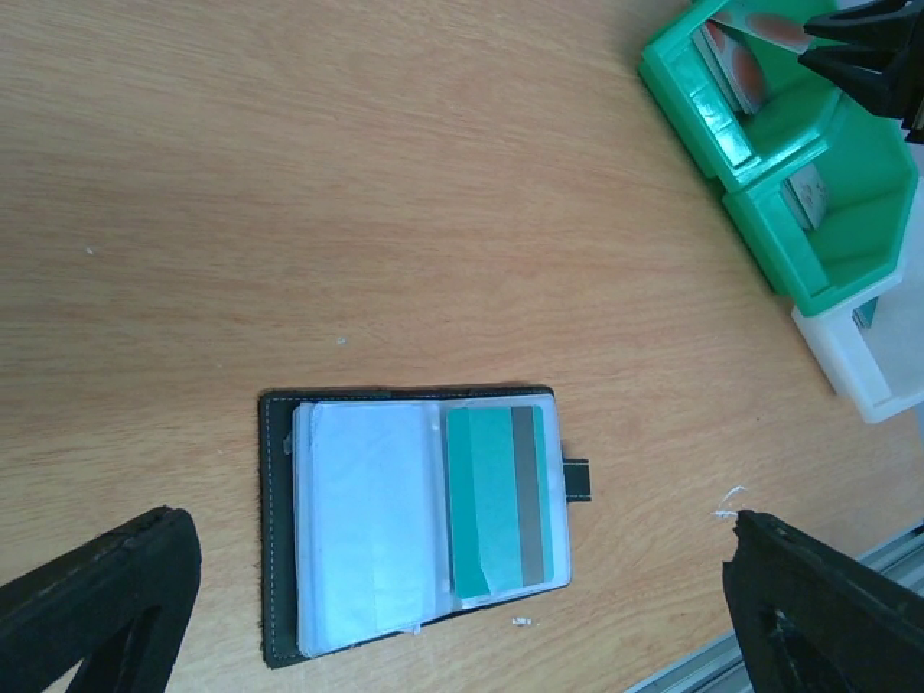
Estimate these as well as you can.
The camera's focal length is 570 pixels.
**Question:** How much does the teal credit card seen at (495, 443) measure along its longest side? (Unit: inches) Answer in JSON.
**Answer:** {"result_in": 3.3}

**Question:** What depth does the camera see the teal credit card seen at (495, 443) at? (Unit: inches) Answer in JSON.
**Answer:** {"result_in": 10.7}

